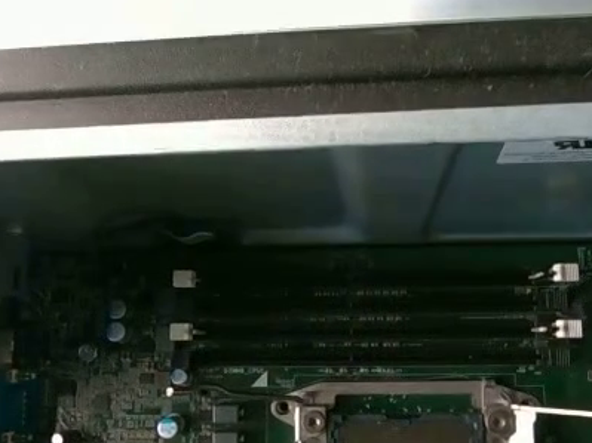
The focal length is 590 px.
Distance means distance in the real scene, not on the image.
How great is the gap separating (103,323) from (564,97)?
208mm

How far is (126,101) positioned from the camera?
0.097m

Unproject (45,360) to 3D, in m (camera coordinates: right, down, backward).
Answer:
(-0.104, 0.058, -0.244)

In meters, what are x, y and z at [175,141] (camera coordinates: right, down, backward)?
(-0.019, -0.012, -0.094)

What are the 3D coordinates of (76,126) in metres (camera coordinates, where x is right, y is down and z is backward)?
(-0.035, -0.015, -0.097)

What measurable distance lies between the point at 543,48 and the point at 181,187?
106 millimetres

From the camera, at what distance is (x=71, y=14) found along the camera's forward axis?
29.9 centimetres

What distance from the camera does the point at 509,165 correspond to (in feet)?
0.451

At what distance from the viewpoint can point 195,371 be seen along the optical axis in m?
0.234

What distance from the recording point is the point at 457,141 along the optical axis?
8.8 centimetres

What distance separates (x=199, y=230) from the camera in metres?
0.219

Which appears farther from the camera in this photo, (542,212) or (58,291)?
(58,291)

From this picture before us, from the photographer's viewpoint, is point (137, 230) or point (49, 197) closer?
point (49, 197)

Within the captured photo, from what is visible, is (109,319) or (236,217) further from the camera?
(109,319)

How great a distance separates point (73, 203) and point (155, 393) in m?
0.092

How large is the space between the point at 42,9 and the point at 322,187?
21.4cm

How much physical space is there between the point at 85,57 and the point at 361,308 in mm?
156

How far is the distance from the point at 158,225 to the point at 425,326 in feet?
0.352

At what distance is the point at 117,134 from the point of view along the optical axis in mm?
96

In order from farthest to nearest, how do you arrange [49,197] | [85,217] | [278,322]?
1. [278,322]
2. [85,217]
3. [49,197]

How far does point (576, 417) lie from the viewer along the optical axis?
21.1 cm

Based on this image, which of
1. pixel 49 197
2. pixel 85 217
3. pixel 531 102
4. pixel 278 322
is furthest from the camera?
pixel 278 322

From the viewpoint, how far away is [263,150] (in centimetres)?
9.4
